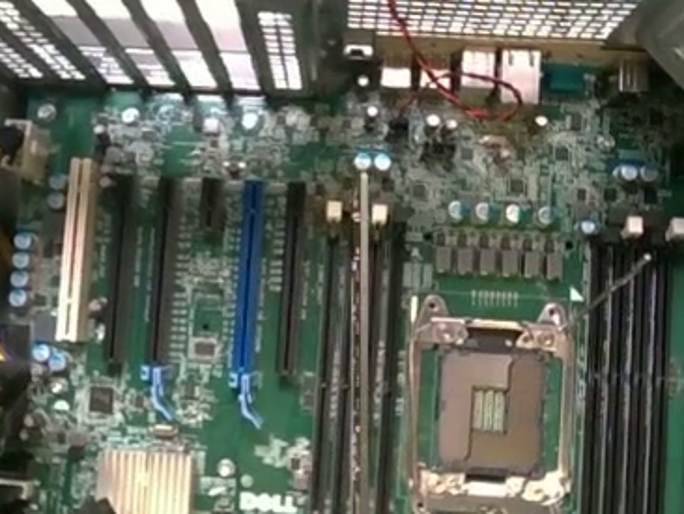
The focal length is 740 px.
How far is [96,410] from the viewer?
34.3cm

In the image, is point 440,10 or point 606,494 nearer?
point 440,10

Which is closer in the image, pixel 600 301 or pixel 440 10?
pixel 440 10

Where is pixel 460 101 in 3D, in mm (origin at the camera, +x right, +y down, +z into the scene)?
(56, -74, 356)

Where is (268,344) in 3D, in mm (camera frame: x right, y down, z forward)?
(-35, 42, 348)

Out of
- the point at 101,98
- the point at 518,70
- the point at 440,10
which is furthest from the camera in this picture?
the point at 101,98

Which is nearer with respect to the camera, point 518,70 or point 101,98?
point 518,70

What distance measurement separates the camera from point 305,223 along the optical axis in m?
0.353

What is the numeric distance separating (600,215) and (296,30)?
17.2 centimetres

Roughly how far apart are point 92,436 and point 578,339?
235mm

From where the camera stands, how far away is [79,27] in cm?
28.6

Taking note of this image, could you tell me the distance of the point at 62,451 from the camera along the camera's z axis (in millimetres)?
342

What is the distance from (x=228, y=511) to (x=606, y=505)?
0.174 metres

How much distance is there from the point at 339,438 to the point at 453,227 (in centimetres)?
11.3

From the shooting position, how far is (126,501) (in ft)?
1.085

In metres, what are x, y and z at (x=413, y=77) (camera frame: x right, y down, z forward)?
(0.033, -0.084, 0.351)

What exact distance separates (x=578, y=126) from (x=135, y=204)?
21.5 centimetres

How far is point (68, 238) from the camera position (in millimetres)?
337

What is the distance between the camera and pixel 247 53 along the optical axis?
0.307 meters

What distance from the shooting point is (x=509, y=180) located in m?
0.357

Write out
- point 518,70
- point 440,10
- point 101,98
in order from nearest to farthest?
1. point 440,10
2. point 518,70
3. point 101,98

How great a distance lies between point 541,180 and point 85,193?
21.6 centimetres

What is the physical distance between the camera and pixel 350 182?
356mm
